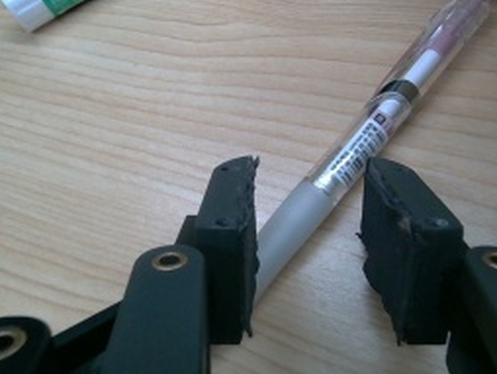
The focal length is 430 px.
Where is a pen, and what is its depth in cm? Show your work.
Pixel: (319, 190)
Opposite edges: (352, 125), (381, 149)
Apparent size = sqrt((381 - 352)**2 + (149 - 125)**2) = 38 px
Real size ~ 1.1 cm
Distance = focal length * real size / apparent size = 430 * 1.1 / 38 = 12.4 cm
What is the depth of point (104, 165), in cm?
14.8
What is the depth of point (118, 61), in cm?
17.7
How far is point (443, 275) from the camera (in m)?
0.07
